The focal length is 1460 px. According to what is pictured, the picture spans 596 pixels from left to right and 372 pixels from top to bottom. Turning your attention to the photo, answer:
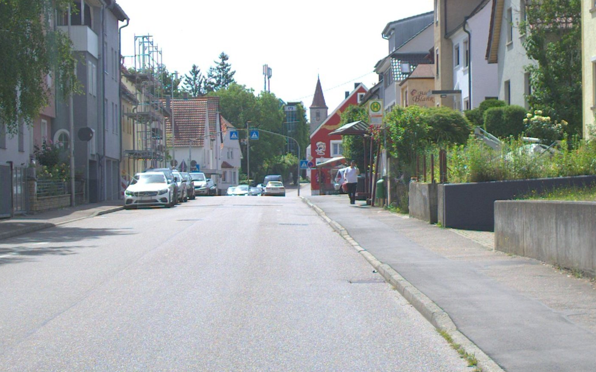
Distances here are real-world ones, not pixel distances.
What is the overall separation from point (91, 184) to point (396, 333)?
4876 cm

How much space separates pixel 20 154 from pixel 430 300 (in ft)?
126

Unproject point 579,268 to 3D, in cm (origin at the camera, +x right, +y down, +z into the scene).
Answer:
(359, 104, 1863)

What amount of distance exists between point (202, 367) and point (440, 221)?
22.3 meters

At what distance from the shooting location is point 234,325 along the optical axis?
13.6m

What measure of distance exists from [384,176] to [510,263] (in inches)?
1299

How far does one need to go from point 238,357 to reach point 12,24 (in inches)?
1093

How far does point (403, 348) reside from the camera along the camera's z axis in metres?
12.0

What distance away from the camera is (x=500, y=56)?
65.6 m

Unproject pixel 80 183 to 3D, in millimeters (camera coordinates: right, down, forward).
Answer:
(-8545, -89, 57611)

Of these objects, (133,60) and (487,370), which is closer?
(487,370)

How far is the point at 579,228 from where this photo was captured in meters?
18.6

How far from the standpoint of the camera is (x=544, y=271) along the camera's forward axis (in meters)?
18.3

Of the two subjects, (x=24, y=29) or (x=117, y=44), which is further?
(x=117, y=44)

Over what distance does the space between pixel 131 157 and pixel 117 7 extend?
10.7 metres

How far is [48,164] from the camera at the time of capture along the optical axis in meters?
49.5

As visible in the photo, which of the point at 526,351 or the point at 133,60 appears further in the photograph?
the point at 133,60

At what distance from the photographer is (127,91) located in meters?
74.4

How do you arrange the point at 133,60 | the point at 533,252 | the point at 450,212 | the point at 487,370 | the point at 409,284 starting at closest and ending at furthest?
the point at 487,370
the point at 409,284
the point at 533,252
the point at 450,212
the point at 133,60

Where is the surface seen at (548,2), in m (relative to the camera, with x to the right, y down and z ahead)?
(8.14, -5.93, 47.57)

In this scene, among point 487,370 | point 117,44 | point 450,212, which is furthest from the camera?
point 117,44

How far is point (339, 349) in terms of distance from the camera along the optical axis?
11931 millimetres

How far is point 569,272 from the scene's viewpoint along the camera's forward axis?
18046 mm
